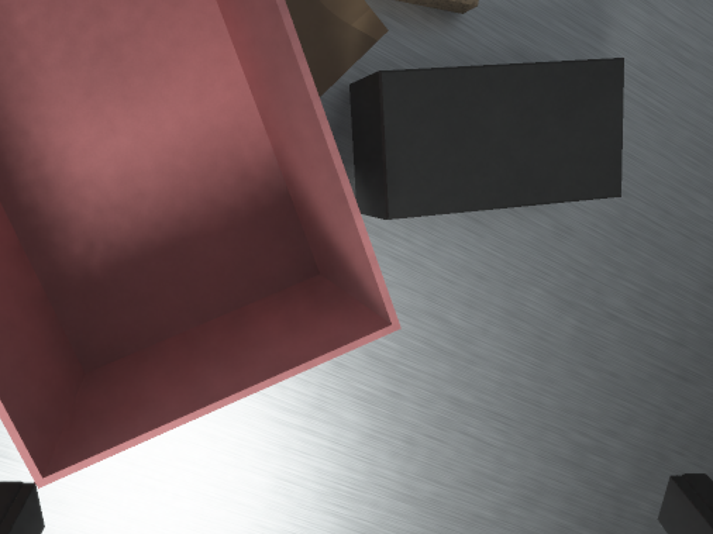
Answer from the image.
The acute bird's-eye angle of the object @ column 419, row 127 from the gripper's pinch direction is 4°.
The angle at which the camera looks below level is 71°.
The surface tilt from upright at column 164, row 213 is 90°.
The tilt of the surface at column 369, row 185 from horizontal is 90°.
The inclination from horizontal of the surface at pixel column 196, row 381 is 90°.
